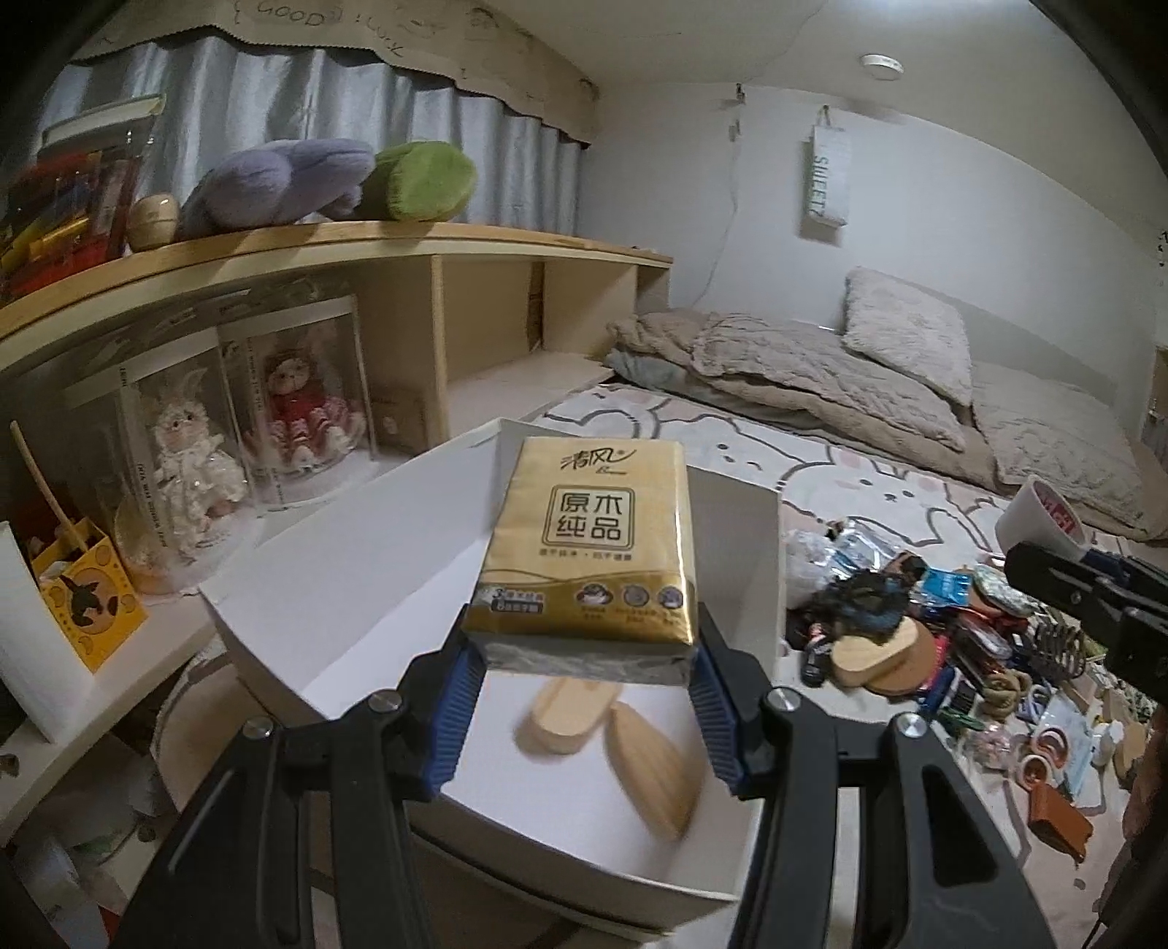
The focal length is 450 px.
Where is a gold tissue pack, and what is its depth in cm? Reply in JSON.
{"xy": [585, 588], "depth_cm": 10.2}
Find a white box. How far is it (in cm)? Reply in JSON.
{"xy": [326, 614], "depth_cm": 26.1}
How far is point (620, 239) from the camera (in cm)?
125.2
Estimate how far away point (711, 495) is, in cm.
36.1
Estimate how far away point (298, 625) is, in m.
0.238
